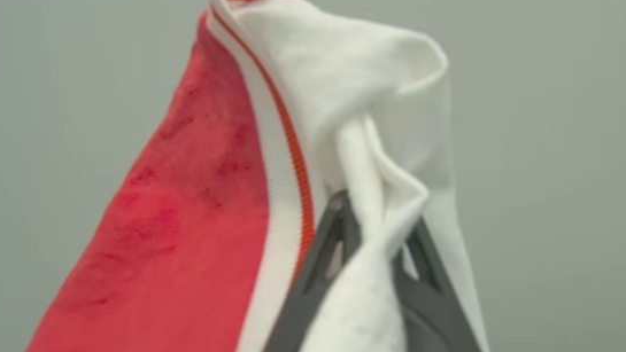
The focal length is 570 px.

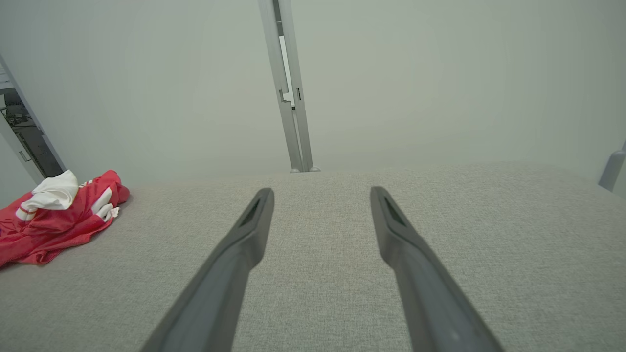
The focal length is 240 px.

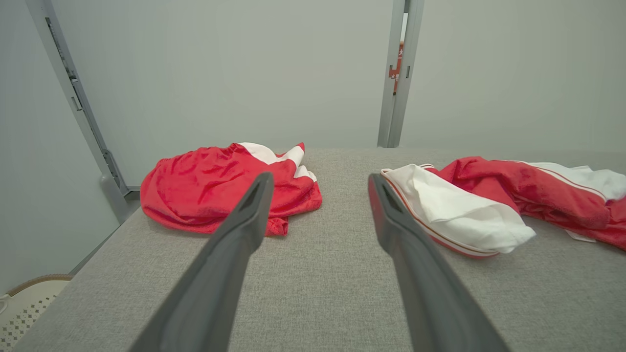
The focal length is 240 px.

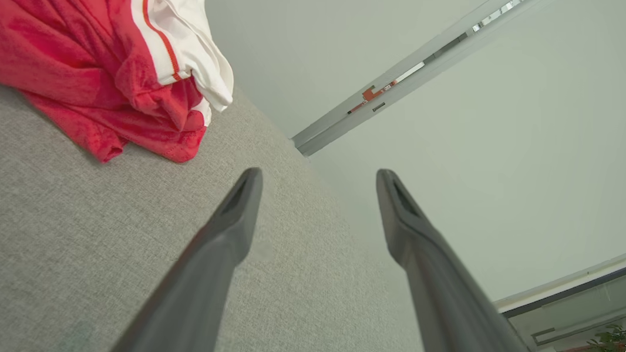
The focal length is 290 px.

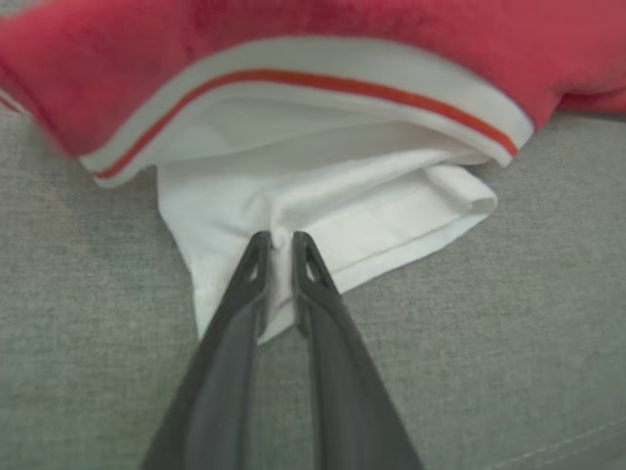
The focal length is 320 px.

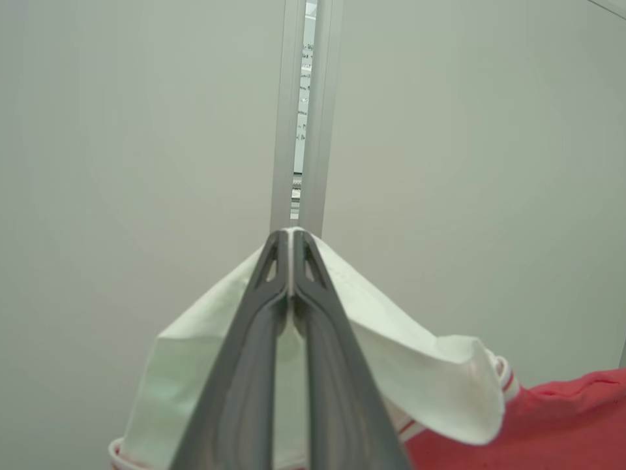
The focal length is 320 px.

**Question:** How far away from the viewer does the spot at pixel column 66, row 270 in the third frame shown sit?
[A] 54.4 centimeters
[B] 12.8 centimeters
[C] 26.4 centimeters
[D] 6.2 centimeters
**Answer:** [A] 54.4 centimeters

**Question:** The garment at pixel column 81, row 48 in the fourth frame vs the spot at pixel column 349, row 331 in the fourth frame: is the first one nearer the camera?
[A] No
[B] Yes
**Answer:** [B] Yes

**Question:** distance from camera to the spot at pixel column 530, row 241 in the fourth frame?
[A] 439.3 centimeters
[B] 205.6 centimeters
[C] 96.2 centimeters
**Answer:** [C] 96.2 centimeters

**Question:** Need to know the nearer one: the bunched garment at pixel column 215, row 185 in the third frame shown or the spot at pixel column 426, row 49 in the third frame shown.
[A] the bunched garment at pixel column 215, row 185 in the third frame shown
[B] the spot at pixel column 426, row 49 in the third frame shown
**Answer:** [A] the bunched garment at pixel column 215, row 185 in the third frame shown

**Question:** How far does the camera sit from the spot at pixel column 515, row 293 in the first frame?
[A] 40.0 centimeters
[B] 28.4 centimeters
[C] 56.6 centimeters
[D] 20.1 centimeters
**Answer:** [C] 56.6 centimeters

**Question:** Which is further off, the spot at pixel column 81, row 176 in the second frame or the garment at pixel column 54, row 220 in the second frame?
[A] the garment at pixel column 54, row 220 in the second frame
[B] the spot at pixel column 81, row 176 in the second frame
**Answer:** [B] the spot at pixel column 81, row 176 in the second frame

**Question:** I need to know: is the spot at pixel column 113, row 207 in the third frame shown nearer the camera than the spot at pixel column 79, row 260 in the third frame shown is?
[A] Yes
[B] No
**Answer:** [B] No

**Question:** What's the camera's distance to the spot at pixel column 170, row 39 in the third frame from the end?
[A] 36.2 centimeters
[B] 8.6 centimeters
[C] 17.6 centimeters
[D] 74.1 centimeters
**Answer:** [C] 17.6 centimeters

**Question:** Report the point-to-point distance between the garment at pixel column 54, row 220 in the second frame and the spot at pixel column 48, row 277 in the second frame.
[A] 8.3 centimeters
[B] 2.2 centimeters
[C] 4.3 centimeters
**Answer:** [A] 8.3 centimeters

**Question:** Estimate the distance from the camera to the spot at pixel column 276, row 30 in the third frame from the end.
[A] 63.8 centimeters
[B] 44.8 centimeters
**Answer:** [A] 63.8 centimeters

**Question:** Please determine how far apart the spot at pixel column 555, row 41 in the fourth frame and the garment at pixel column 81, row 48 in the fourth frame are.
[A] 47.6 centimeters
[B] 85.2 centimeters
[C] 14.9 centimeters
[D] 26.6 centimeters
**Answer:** [B] 85.2 centimeters

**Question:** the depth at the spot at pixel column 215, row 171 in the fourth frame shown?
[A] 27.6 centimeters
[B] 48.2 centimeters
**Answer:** [A] 27.6 centimeters

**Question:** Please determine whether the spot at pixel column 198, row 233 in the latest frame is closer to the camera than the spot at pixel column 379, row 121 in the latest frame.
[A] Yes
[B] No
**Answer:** [A] Yes

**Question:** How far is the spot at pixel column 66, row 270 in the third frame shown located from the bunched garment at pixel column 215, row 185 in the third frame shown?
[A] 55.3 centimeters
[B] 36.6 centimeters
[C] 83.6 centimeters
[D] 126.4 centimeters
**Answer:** [A] 55.3 centimeters

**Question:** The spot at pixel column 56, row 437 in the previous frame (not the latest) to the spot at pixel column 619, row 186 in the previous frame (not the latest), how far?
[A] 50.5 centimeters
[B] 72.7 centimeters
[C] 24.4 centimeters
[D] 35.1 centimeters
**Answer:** [C] 24.4 centimeters

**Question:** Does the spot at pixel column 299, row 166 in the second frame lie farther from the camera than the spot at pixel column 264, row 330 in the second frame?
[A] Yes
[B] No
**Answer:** [A] Yes

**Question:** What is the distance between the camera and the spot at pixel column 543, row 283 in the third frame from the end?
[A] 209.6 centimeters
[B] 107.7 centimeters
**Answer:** [B] 107.7 centimeters

